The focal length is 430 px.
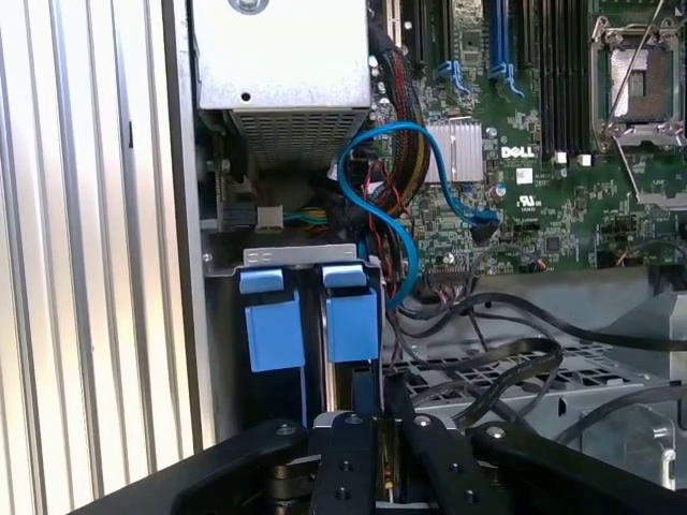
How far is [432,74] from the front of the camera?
30.7 centimetres

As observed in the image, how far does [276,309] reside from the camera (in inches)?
6.58

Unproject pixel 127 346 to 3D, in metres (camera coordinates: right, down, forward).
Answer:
(-0.153, 0.059, 0.300)

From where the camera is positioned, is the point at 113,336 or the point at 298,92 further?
the point at 113,336

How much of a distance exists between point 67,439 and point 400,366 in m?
0.24

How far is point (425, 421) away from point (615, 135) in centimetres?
32.2

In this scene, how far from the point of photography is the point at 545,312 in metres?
0.34

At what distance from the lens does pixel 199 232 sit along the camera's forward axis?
0.500ft

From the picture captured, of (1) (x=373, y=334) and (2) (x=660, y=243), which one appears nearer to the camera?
(1) (x=373, y=334)

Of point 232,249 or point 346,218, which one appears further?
point 346,218

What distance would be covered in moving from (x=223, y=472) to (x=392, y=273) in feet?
0.56

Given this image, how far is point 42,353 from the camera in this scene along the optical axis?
292 mm

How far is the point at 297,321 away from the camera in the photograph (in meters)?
0.17

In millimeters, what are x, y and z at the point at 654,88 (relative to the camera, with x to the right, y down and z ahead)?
(246, -138, 332)

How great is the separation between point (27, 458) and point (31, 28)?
295 millimetres

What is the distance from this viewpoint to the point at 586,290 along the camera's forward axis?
1.148ft

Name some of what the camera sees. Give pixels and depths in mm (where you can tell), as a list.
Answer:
- looping blue cable (406, 239)
- disk (351, 323): 170 mm

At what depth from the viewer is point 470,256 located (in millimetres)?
320
